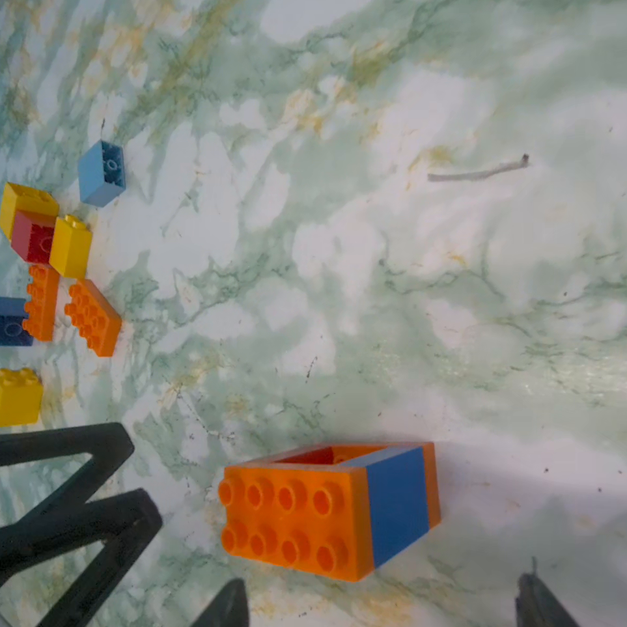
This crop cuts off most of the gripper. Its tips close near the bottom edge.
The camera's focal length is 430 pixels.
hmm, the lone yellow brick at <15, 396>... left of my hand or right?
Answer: Left.
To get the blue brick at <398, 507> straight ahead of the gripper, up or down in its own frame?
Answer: Down.
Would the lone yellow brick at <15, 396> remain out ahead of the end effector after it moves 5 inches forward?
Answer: Yep.
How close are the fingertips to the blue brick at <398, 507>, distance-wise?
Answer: 61 millimeters.
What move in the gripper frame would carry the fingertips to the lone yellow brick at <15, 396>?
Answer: Left 322 millimeters, down 115 millimeters, forward 265 millimeters.
